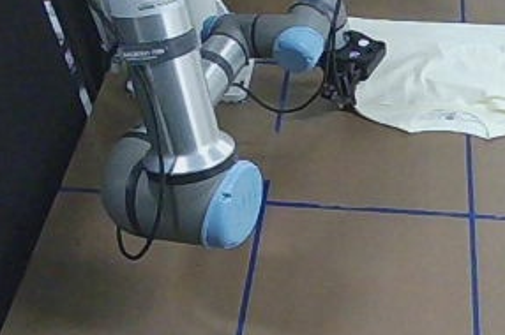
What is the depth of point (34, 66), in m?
1.223
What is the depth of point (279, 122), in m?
1.373
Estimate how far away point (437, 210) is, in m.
1.240
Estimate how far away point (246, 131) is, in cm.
135.6
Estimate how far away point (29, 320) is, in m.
1.105
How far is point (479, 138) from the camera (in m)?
1.349
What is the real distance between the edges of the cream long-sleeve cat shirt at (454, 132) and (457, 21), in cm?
32.3
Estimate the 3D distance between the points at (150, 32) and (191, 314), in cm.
54.9
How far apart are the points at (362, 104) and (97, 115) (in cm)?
56.2
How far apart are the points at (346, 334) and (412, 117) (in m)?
0.515
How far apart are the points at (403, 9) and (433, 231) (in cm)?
65.1
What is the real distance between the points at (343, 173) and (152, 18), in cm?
63.4
